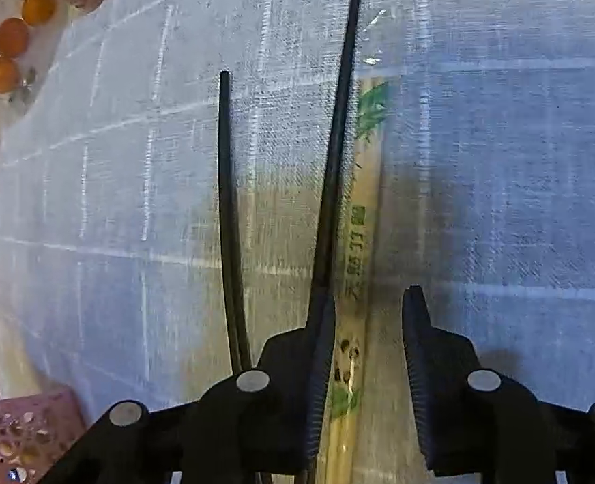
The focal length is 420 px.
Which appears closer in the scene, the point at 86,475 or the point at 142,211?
the point at 86,475

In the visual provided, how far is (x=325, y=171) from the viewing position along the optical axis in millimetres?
145

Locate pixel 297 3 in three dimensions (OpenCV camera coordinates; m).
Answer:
(-0.003, -0.097, 0.153)

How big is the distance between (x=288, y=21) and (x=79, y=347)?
23.0cm

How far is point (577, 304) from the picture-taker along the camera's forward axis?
10.1 centimetres

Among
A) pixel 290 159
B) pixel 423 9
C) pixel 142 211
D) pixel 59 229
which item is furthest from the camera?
pixel 59 229

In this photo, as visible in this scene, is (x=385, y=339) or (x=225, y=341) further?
(x=225, y=341)

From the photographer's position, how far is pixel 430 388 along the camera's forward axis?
0.08m

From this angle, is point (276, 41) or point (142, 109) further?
point (142, 109)

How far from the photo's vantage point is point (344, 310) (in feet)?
0.46

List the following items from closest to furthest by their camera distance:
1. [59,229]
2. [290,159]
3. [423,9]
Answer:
[423,9] < [290,159] < [59,229]

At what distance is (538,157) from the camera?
10.7cm

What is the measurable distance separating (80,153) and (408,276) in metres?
0.22

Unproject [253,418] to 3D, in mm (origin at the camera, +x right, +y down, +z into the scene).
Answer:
(-9, 34, 76)

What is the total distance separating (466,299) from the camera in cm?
12.0

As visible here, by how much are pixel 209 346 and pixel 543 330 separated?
131 mm

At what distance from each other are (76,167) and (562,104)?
26.7cm

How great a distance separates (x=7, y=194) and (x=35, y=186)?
0.277 ft

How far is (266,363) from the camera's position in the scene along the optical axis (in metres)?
0.09

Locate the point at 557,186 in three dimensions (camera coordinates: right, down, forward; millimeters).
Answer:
(75, -15, 104)

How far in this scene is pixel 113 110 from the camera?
222 millimetres

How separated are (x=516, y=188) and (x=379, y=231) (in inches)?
1.83

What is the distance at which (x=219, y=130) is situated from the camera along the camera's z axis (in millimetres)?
171
